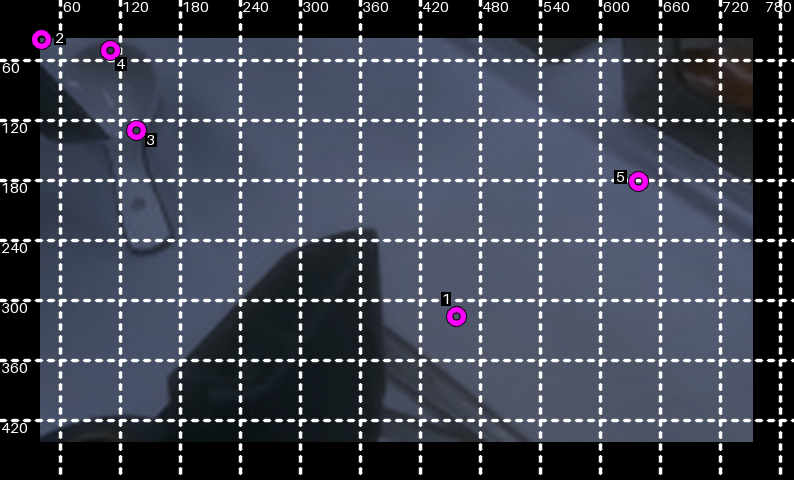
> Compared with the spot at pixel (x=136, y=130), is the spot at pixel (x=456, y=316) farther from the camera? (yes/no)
no
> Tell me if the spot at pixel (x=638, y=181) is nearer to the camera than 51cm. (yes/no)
yes
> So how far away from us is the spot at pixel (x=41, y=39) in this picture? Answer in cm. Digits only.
47.1
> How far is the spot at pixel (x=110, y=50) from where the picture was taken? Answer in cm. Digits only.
41.4
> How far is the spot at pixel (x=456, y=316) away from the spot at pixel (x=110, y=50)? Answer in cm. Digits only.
23.7
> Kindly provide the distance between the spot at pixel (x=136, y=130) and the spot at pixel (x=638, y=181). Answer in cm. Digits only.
22.9
